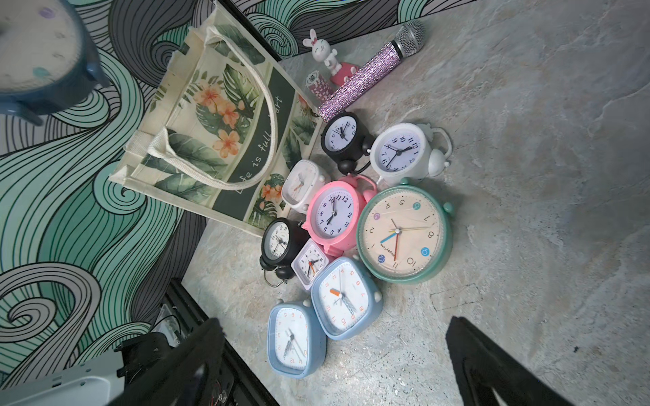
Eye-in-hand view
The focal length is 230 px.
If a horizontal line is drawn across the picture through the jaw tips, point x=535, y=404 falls below it.
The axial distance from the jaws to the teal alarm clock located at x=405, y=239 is 19.2cm.
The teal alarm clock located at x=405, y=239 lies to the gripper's right.
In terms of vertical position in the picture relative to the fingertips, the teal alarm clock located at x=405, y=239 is further up.
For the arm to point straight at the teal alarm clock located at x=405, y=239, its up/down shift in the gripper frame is 9.3cm down.
